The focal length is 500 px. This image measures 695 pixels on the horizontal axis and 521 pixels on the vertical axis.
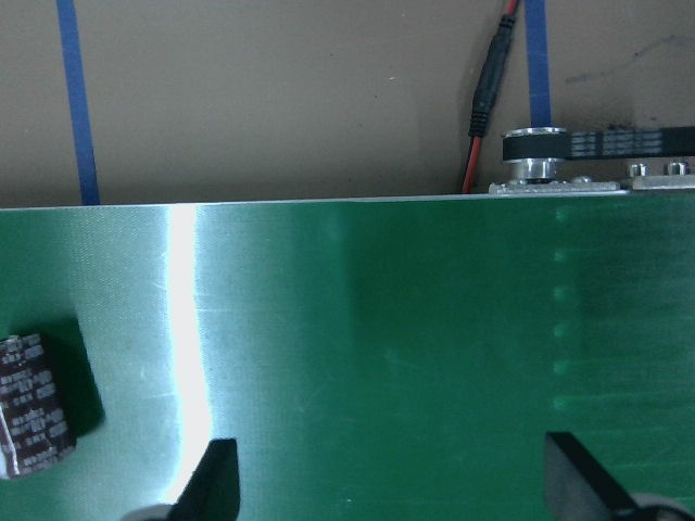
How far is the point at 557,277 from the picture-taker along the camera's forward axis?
19.8 cm

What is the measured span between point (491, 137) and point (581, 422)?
0.141 m

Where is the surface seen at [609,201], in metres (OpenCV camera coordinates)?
(0.098, -0.021, 0.192)

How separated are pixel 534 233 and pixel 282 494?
0.151 m

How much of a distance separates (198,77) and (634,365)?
0.247 metres

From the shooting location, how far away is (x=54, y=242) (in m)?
0.213

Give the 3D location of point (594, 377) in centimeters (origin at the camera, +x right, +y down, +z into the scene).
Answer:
(9.7, 4.8, 20.1)

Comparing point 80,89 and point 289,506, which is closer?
point 289,506

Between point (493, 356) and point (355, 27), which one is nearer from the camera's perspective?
point (493, 356)

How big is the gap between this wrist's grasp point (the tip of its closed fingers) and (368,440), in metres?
0.054

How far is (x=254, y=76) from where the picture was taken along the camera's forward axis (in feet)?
0.862

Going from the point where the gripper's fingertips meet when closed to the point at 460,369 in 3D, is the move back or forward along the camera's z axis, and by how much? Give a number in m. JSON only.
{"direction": "forward", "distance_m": 0.045}

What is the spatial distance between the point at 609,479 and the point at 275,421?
135 millimetres

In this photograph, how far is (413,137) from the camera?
0.853 ft

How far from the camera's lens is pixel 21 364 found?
0.685 feet

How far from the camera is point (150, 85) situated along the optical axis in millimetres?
267

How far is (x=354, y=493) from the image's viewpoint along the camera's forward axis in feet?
0.696

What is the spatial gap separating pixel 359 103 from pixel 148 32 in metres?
0.118

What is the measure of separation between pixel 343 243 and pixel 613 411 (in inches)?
5.04

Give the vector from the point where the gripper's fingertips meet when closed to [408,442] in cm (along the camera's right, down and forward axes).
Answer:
(1.2, 1.7, 4.9)

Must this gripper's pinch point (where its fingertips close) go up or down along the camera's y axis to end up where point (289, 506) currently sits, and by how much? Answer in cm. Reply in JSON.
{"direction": "down", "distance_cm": 4.7}

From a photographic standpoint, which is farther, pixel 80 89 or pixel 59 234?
pixel 80 89

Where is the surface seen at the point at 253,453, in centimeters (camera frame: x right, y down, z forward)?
(-4.3, 8.4, 21.5)

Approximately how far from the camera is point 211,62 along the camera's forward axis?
0.864 feet

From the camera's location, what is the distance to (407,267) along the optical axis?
0.662ft
